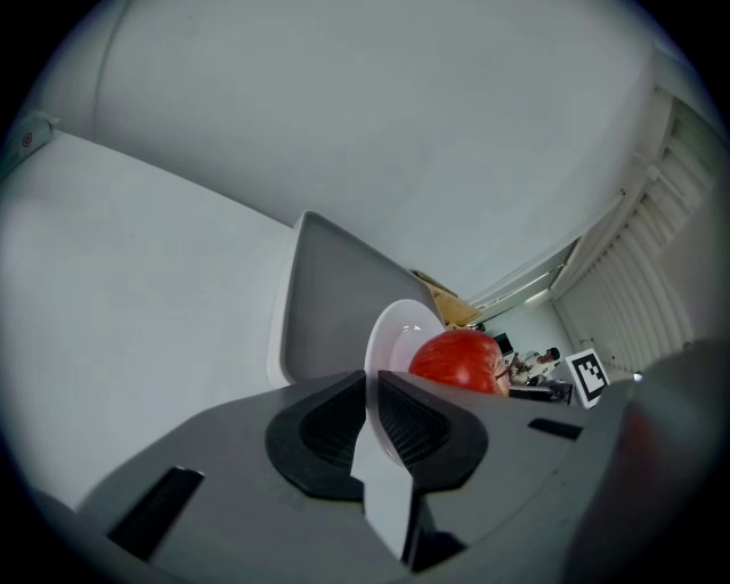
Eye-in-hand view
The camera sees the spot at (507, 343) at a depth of 141 inches.
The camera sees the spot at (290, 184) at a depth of 12 inches.
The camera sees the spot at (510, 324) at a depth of 146 inches.
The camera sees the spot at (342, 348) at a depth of 7 inches.
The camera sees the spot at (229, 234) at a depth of 7 inches.
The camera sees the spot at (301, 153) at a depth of 10 inches.
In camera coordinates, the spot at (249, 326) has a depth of 6 inches.
